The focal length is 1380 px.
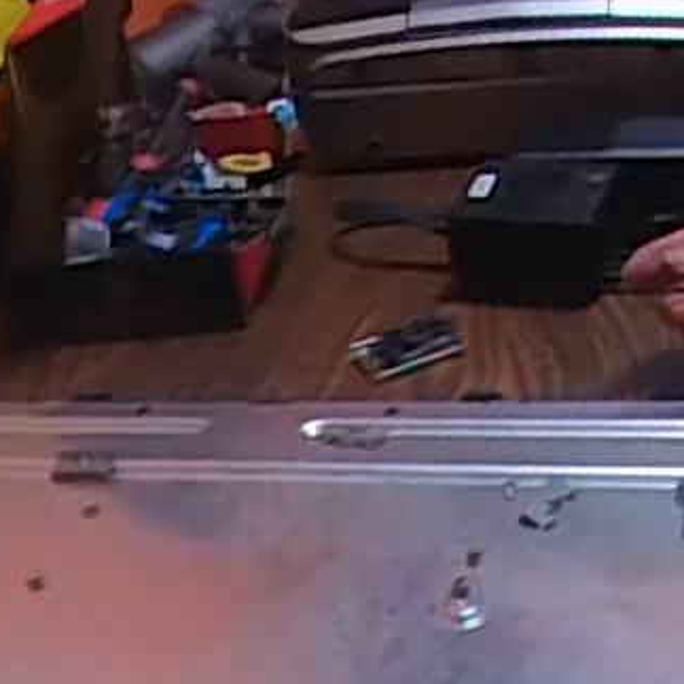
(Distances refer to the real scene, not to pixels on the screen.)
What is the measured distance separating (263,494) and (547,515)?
0.119 metres

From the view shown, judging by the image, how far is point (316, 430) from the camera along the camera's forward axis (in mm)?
609

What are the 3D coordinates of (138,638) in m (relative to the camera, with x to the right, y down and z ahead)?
(-0.077, 0.113, 0.516)

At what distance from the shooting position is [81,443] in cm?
61.9

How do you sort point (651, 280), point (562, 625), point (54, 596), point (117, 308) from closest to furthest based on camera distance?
point (562, 625) → point (54, 596) → point (651, 280) → point (117, 308)

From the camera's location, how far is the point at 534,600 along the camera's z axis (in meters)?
0.501

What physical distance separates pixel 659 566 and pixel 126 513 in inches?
8.76

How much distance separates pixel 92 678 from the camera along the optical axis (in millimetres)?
503

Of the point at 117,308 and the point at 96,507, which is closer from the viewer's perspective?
the point at 96,507

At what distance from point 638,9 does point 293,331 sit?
277 millimetres

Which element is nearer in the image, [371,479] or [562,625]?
[562,625]

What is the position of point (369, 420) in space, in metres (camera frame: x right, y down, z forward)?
(0.012, 0.035, 0.610)

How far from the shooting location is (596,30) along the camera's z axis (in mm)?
788

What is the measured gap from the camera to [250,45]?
118.4 centimetres

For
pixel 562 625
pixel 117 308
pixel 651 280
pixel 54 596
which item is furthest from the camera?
pixel 117 308

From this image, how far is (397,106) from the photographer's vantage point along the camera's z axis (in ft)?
2.705

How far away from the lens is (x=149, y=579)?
0.541 m

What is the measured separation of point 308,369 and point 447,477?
14.0 cm

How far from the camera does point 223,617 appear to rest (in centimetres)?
51.8

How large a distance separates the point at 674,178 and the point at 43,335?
33.9cm

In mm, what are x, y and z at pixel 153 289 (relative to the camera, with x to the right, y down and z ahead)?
(-100, -28, 734)

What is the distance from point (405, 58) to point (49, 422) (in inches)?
12.38
